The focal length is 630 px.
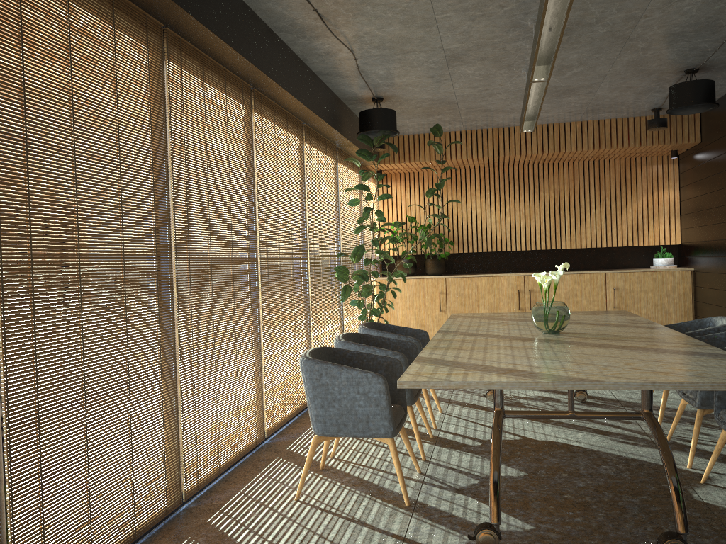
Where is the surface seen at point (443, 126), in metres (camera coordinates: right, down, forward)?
(1.18, -2.14, 9.25)

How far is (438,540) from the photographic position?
3432mm

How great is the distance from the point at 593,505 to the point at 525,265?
720 cm

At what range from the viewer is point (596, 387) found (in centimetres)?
296

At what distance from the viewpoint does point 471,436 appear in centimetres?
540

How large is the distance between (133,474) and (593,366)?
102 inches

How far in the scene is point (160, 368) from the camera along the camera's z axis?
3.80 metres

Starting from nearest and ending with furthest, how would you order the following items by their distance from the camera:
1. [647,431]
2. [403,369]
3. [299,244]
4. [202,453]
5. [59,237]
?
1. [59,237]
2. [202,453]
3. [403,369]
4. [647,431]
5. [299,244]

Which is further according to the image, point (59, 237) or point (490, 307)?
point (490, 307)

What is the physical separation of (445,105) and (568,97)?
152cm

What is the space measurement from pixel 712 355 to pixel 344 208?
18.4 ft

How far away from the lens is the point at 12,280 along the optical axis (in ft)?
8.73

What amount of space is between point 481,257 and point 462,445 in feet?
20.0

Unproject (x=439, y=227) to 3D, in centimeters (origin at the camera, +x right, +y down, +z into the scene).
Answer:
(132, -76, 1082)

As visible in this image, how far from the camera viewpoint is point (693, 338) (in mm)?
4283

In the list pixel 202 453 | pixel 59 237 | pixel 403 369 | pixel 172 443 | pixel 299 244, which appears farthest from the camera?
pixel 299 244

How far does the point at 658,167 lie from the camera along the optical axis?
33.1ft

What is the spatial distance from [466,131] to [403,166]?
1163mm

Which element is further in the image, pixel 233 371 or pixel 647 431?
pixel 647 431

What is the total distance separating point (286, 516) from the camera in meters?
3.84

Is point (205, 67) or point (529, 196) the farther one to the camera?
point (529, 196)

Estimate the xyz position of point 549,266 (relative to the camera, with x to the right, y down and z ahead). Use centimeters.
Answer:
(315, -9, 1065)

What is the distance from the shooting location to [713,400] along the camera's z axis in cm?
438
